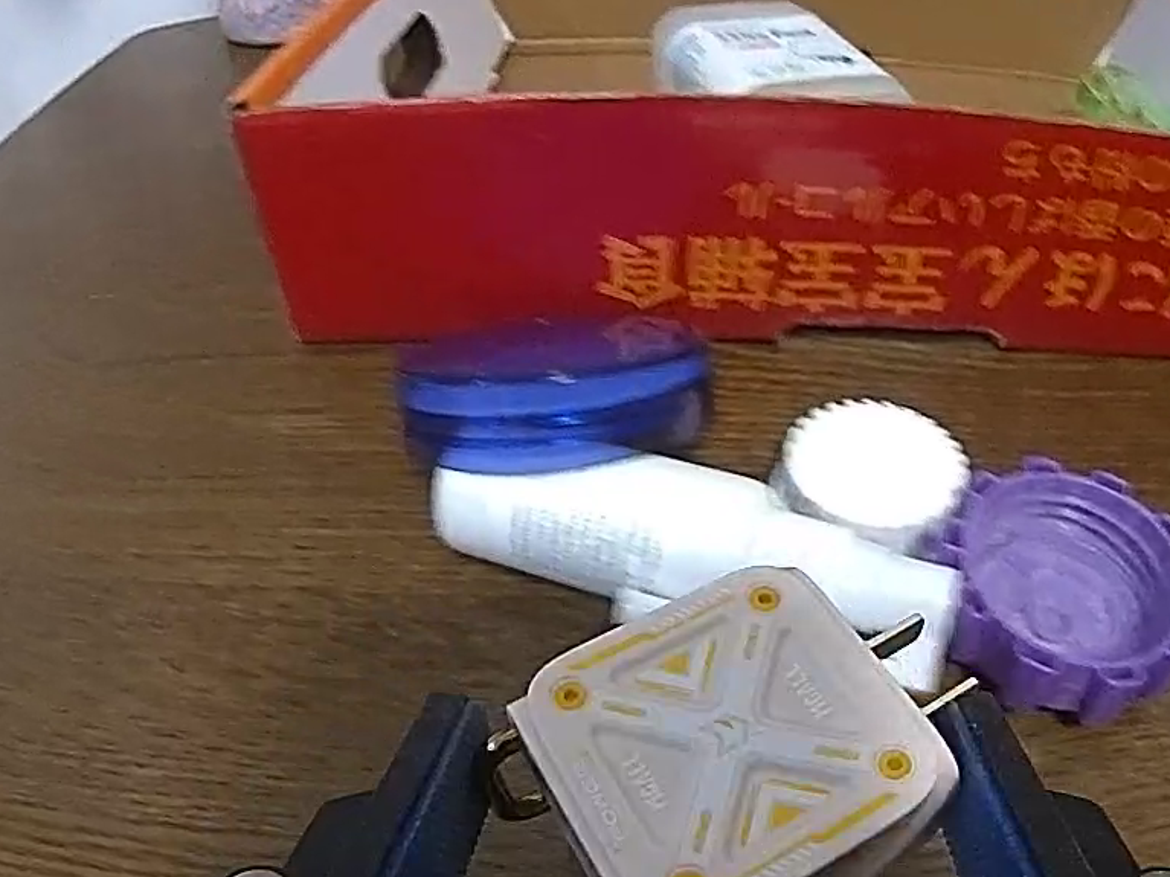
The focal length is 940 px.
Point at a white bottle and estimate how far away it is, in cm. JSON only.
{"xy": [624, 536], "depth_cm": 15.9}
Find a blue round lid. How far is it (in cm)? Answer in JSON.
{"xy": [556, 398], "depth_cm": 16.5}
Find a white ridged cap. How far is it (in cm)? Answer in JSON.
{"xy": [868, 467], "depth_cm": 18.6}
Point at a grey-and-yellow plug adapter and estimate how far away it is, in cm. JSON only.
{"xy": [731, 795], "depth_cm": 9.8}
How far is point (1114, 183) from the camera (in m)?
0.200
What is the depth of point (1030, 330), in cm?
23.4
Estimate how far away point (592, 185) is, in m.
0.201
